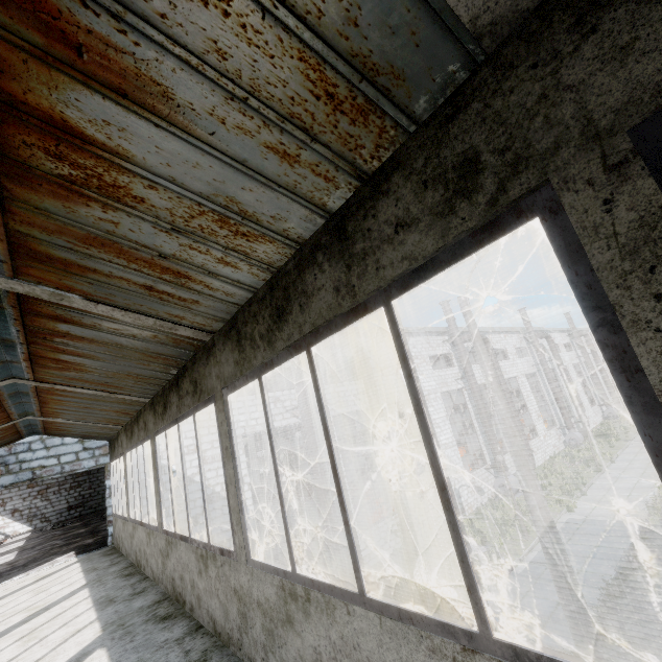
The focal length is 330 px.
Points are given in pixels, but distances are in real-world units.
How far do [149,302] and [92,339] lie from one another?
1.28 m

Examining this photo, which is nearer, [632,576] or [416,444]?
[632,576]

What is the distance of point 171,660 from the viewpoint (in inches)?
126

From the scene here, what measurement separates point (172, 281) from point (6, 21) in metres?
1.59

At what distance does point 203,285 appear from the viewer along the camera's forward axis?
2653 mm

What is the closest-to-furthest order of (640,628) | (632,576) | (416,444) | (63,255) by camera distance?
(63,255) → (640,628) → (632,576) → (416,444)

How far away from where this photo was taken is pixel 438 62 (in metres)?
1.28

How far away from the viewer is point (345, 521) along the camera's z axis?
1.88 meters

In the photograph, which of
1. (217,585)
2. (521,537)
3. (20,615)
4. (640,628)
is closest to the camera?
(217,585)

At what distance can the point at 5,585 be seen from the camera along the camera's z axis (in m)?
7.95

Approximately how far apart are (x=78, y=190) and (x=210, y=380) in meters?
2.10

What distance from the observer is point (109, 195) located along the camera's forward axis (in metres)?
1.87

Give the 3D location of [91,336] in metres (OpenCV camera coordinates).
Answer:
(-2.53, 0.06, 3.54)

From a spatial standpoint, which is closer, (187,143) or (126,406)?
(187,143)

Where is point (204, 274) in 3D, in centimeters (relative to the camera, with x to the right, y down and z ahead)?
(-95, -43, 252)

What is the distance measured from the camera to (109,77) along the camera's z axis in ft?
4.41

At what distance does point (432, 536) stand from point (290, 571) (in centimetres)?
1773

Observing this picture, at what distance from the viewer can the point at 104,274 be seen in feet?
8.32

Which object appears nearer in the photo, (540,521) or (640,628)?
(540,521)

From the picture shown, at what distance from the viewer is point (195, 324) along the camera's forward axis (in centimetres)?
325

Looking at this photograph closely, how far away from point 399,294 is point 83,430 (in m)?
10.2

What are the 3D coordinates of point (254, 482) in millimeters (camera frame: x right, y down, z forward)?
(-6821, 13529, 29711)

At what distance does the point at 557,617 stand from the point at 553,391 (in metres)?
25.2
